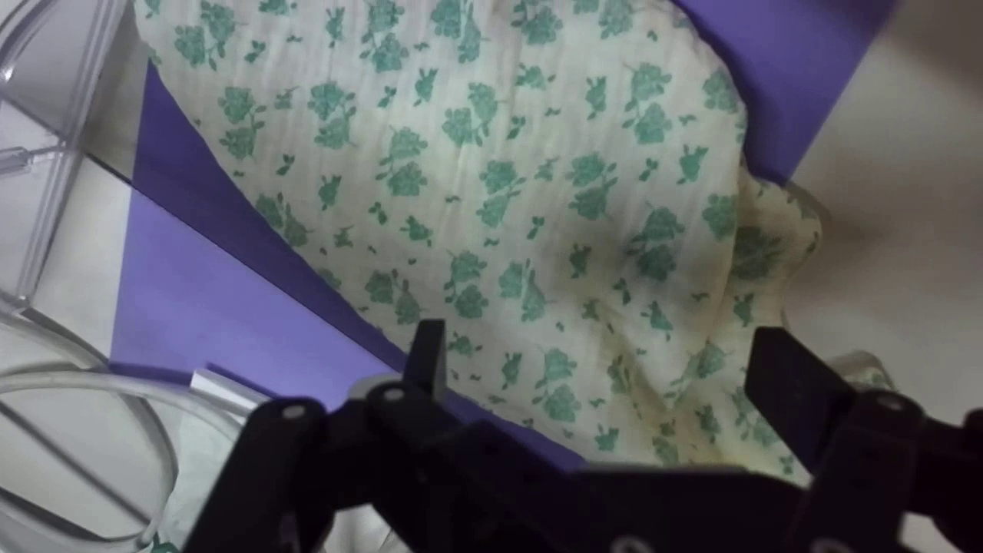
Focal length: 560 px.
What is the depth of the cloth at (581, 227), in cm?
22.1
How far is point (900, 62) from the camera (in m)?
0.201
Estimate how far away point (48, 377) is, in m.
0.290
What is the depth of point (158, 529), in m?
0.318
